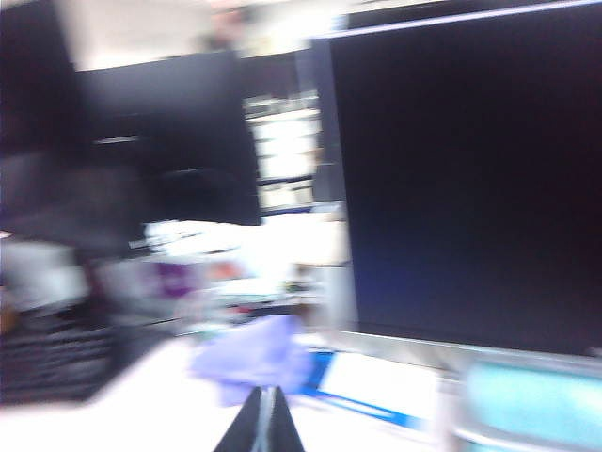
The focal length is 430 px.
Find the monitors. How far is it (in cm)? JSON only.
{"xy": [470, 180], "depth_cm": 39.5}
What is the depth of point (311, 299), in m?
0.796
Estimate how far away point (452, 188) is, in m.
0.403
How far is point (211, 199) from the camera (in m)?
0.807
